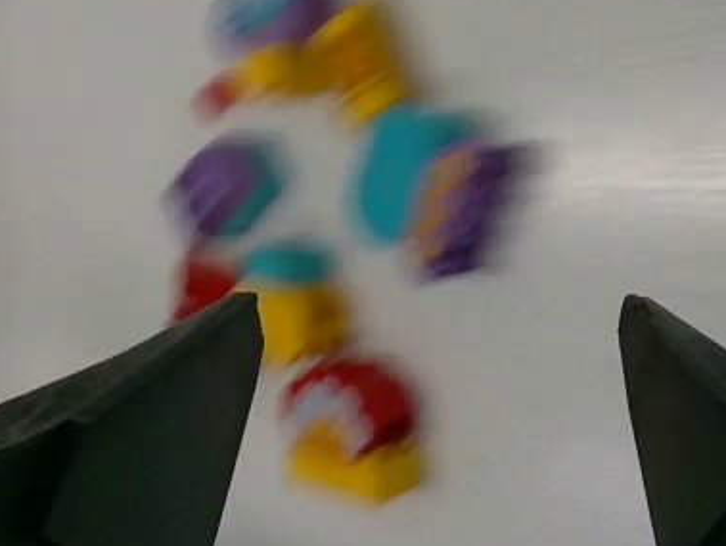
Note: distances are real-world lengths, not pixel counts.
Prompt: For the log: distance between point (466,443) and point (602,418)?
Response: 7.4 centimetres.

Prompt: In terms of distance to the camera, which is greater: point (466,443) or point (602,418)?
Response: Point (466,443).

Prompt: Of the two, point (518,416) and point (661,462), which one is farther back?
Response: Point (518,416).

